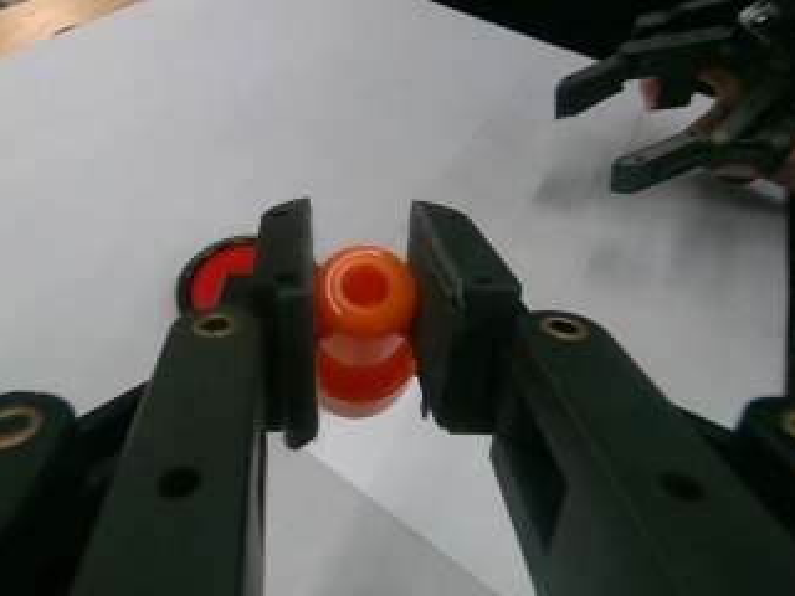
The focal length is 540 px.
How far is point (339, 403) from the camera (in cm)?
11.0
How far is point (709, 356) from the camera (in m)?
0.27
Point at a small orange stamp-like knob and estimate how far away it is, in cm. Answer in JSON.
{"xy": [363, 279], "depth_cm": 10.5}
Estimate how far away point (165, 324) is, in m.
0.24
